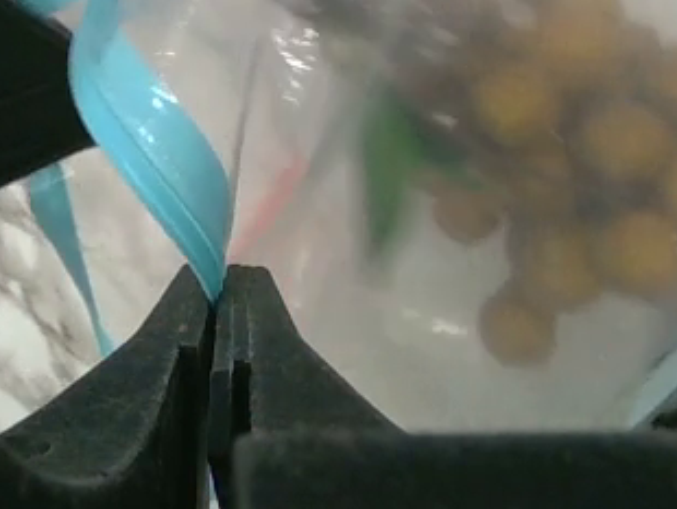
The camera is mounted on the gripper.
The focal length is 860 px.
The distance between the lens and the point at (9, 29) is 0.225 m.
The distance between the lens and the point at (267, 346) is 0.103 m.
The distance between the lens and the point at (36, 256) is 0.556 m.
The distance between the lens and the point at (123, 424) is 0.080 m.
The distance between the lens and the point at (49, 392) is 0.547 m.
